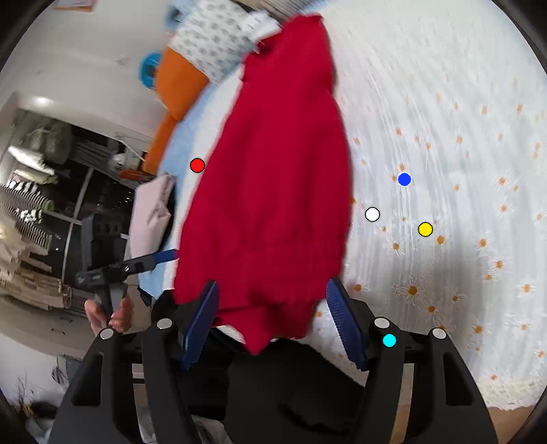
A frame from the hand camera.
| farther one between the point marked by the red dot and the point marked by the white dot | the point marked by the red dot |
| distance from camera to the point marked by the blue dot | 15 cm |
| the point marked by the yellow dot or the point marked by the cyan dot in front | the point marked by the cyan dot |
